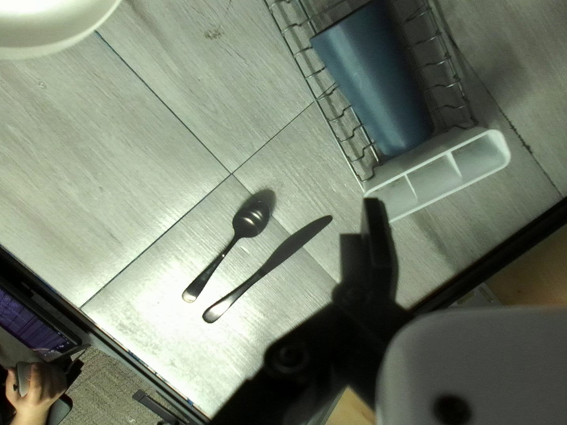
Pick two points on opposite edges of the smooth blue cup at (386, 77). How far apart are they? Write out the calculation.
Real span ≈ 7.0 cm
Edges: (349, 101), (408, 64)
Span in the image = √((408 − 349)² + (101 − 64)²) = 70 px
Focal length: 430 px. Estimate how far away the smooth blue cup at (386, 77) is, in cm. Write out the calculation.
Depth = focal length × real span ÷ span in the image = 430 × 7.0 ÷ 70 = 43.0 cm
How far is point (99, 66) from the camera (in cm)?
50.0
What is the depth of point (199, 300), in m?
0.608
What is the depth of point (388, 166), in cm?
51.5
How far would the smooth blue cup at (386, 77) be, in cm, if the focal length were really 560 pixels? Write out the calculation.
Depth = focal length × real span ÷ span in the image = 560 × 7.0 ÷ 70 = 56.0 cm
